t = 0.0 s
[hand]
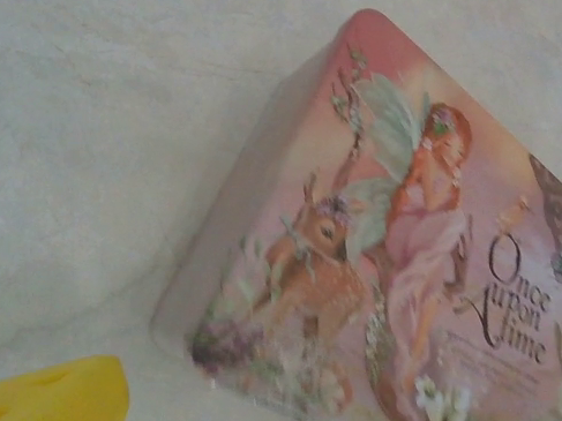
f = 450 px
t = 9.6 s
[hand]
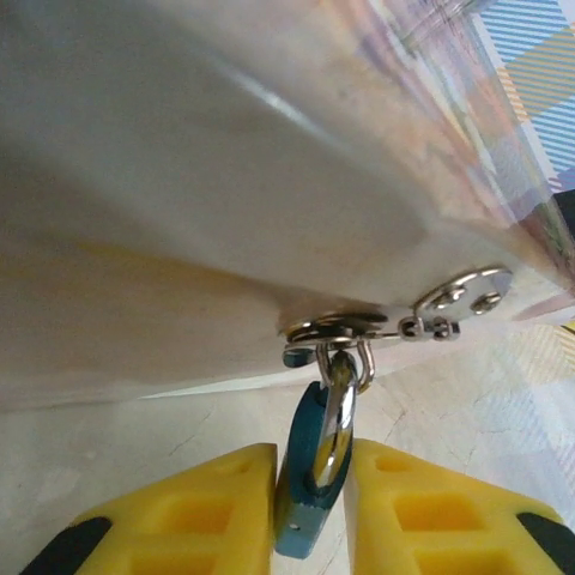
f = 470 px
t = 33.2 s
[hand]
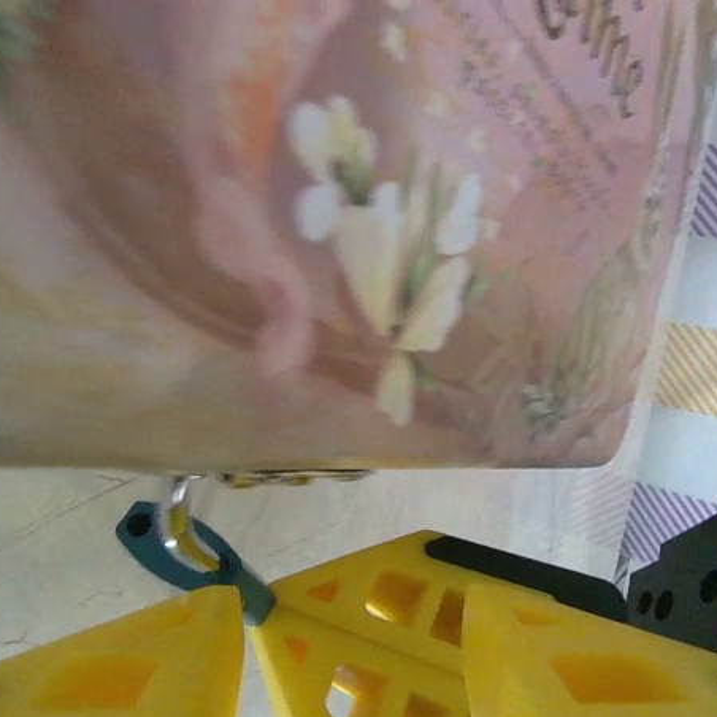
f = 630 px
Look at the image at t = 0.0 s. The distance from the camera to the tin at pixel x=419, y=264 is 0.21 m.
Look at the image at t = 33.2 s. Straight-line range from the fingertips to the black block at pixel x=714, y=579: 0.07 m.
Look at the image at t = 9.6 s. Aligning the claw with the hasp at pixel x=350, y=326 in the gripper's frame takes 0.01 m right and 0.03 m up.
